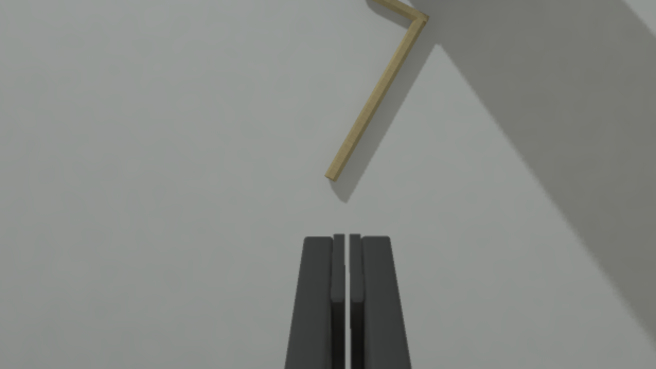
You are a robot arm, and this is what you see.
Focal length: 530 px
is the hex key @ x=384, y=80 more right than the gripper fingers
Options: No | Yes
Yes

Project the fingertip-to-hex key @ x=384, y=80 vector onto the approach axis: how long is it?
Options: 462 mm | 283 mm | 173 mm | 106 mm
106 mm

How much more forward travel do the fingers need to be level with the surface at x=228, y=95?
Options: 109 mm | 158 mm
109 mm

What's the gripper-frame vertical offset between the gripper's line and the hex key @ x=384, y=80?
17 mm up.

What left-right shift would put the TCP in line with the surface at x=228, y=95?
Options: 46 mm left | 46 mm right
46 mm left

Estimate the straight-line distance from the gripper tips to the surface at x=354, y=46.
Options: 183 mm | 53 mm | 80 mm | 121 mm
121 mm

